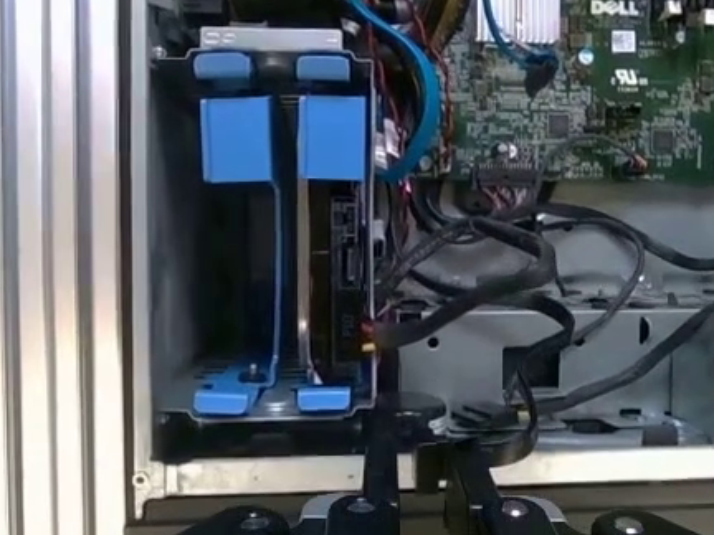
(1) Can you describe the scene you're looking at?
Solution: I'm looking into an open computer case, with a metal bay holding blue plastic parts on the left and a green circuit board at the upper right. Black cables run across the metal interior on the right, and a bright ridged metal strip runs down the left edge. Dark gripper parts are visible at the bottom of the view.
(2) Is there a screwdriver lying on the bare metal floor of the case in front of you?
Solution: No, there is no screwdriver there.
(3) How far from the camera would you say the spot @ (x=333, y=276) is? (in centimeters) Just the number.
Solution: 21.2
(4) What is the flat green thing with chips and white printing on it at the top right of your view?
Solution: A circuit board
